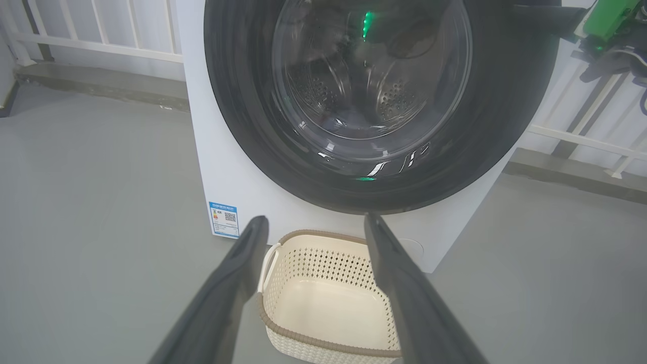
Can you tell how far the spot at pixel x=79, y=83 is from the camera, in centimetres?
around 124.7cm
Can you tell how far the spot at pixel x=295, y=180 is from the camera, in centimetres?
around 48.0cm
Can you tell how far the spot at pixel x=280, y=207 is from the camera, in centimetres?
around 57.3cm
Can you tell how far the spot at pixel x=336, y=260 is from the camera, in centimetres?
around 59.7cm
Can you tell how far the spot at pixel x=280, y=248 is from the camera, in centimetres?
around 51.5cm
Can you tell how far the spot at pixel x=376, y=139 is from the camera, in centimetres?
around 46.8cm
